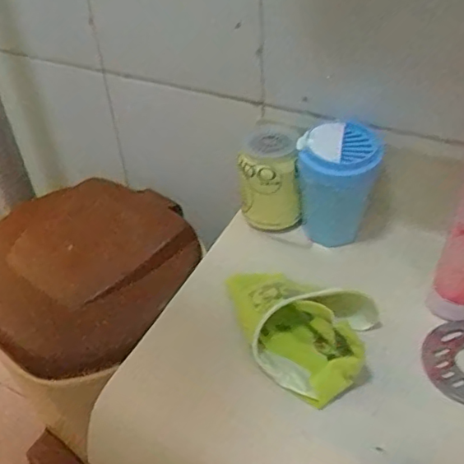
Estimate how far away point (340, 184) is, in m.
0.52
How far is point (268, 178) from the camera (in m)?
0.55
